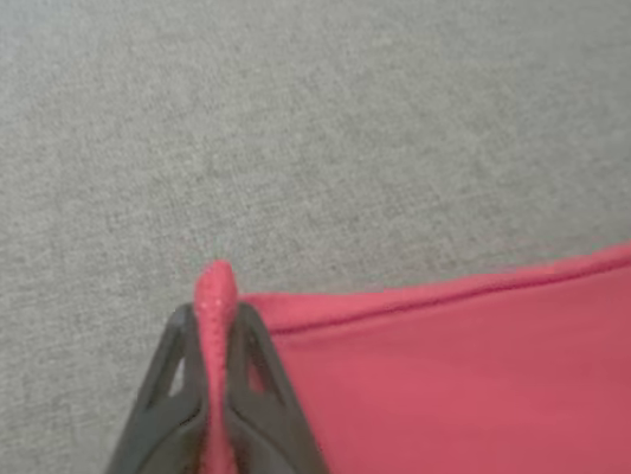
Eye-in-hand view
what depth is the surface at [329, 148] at 16.0 cm
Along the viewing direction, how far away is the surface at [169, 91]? 17.3 cm
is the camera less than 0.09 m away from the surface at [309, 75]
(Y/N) N
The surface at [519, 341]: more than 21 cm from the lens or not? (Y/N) N
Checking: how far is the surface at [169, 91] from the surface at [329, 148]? 5.3 cm
